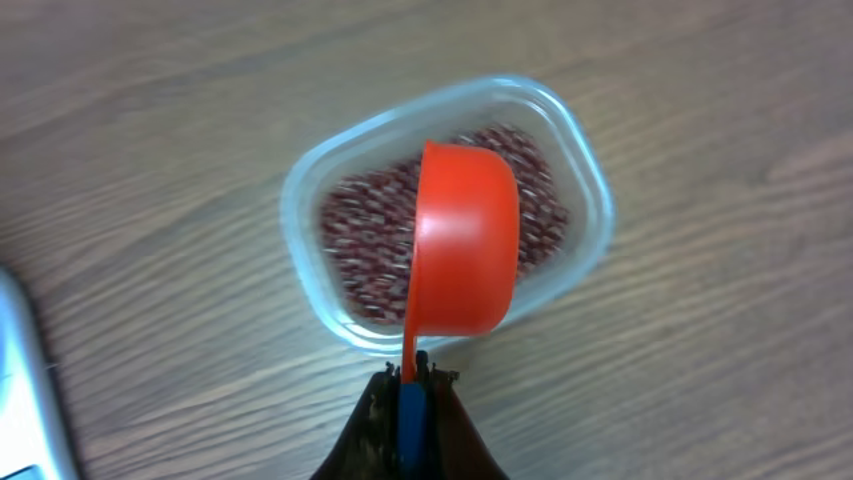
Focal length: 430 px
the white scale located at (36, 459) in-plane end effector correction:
Left: 22.0cm, down: 14.4cm
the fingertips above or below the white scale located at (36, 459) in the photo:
Above
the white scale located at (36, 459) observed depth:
24.4cm
